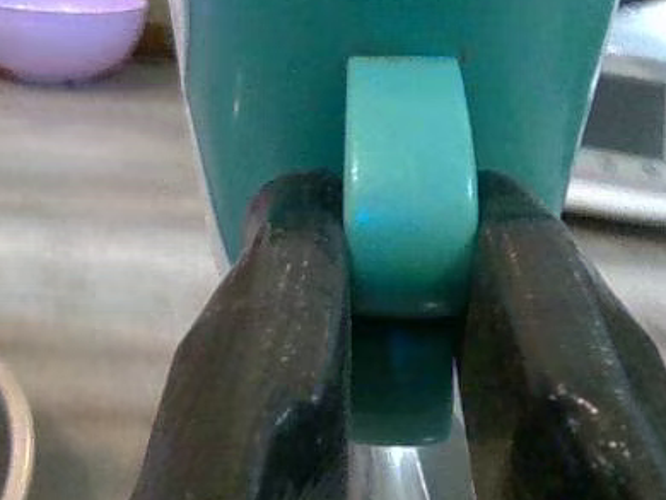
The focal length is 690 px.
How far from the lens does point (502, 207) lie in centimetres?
7.9

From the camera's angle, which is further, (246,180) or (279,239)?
(246,180)

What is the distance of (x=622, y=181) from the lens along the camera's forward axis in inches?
14.93

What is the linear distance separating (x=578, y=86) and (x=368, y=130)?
45 mm

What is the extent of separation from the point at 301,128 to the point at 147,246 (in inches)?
9.36

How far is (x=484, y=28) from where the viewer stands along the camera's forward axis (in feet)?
0.283

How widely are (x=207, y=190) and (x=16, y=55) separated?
436 mm

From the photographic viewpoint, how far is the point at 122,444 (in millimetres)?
212

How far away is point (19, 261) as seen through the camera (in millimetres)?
301

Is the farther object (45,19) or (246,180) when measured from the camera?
(45,19)

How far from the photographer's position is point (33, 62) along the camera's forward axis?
50.2 centimetres

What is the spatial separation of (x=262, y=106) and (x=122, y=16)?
0.460m

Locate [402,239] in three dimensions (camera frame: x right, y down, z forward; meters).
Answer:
(0.007, -0.001, 0.074)

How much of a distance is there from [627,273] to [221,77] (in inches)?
11.86

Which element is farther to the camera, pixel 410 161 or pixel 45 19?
pixel 45 19

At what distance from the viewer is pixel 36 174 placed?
0.384m

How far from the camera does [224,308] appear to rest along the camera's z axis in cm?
6.8

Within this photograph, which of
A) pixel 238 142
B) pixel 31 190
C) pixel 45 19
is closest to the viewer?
pixel 238 142

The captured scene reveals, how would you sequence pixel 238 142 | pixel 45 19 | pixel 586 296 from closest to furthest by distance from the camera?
pixel 586 296 < pixel 238 142 < pixel 45 19

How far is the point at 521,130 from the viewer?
0.104 metres

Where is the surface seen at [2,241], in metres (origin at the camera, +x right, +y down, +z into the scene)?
(-0.146, -0.004, 0.316)

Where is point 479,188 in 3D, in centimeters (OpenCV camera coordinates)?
(1.8, -0.8, 8.4)
